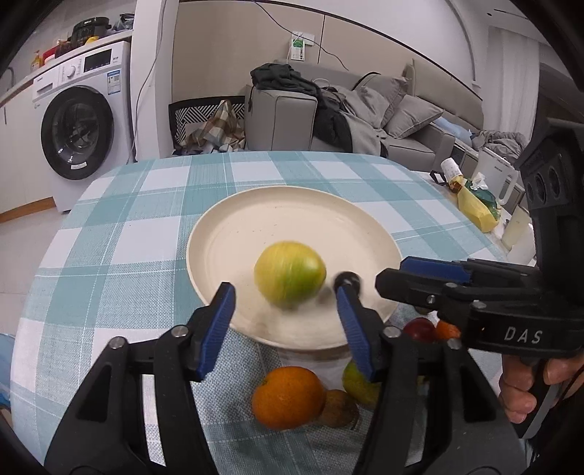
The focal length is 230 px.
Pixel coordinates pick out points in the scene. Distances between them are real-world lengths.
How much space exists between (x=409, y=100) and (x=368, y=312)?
170.8cm

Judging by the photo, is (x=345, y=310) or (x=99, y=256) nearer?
(x=345, y=310)

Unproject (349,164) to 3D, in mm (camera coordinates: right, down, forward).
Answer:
(134, -136, 442)

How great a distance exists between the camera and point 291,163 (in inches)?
15.84

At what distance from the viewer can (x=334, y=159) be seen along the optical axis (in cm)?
45.3

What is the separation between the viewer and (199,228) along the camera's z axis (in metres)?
0.198

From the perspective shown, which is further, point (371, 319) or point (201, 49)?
point (201, 49)

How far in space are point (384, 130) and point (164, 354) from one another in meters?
1.595

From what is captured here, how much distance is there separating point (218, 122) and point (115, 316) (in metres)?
1.457

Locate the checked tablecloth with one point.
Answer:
(120, 227)

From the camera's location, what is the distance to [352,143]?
97.4 centimetres

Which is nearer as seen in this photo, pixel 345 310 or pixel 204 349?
pixel 204 349

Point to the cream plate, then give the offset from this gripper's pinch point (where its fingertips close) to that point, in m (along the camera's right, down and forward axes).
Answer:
[234, 219], offset (-0.056, -0.045, 0.108)

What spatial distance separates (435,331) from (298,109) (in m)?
0.896

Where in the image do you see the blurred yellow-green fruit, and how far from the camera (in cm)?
(290, 274), 13.8 cm

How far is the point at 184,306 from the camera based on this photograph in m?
0.161

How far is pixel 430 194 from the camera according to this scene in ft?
1.275

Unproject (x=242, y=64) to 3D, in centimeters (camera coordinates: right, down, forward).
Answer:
(-30.6, -115.2, 124.6)

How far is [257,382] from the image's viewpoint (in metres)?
0.123

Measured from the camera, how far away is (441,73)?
1555mm
